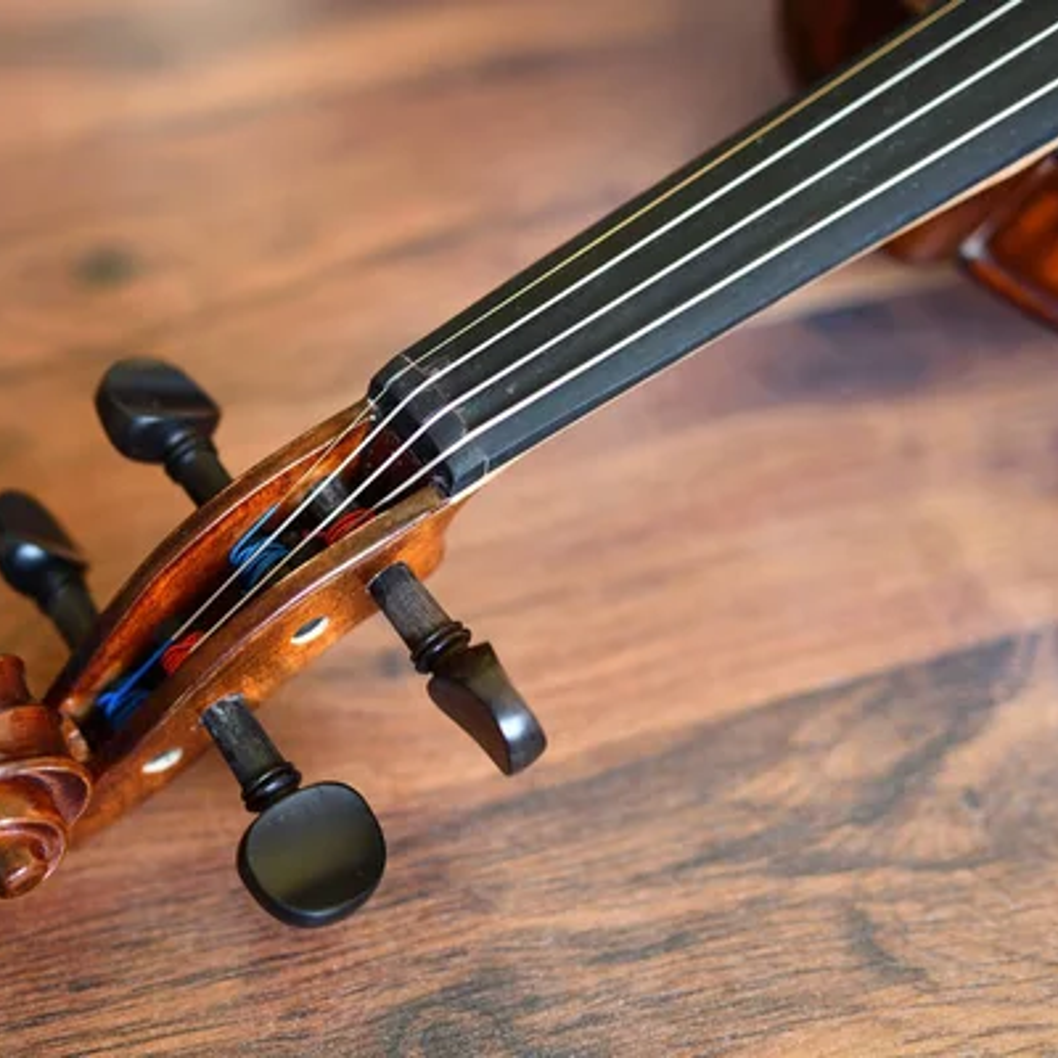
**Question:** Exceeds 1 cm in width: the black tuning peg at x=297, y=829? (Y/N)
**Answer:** Y

